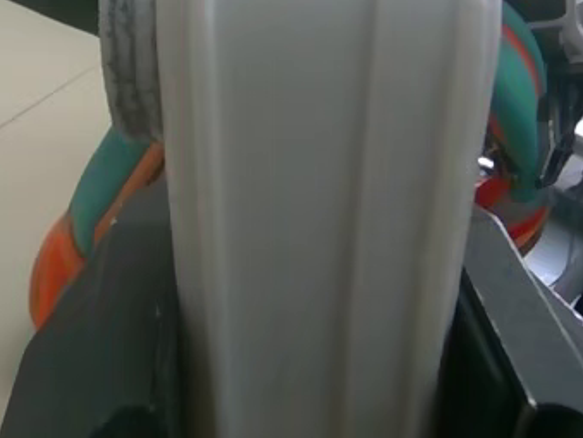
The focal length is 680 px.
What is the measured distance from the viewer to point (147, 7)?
0.059 meters

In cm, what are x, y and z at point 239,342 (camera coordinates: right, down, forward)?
(-0.5, 1.1, 6.3)

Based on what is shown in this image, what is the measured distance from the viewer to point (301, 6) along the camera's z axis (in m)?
0.055

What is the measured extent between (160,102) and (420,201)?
0.95 inches

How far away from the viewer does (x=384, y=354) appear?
0.065 metres

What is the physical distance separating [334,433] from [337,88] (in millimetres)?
34

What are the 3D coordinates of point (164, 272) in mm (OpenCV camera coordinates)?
(-12, 5, 66)

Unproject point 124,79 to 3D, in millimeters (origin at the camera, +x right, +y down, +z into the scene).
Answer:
(-16, -13, 62)

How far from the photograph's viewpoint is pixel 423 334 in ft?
0.212

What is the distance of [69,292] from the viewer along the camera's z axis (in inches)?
2.47

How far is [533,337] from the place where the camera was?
0.203 ft

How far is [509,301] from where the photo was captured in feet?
0.214

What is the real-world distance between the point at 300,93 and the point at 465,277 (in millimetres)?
25

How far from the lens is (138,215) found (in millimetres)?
73

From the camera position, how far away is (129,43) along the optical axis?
6.1 centimetres
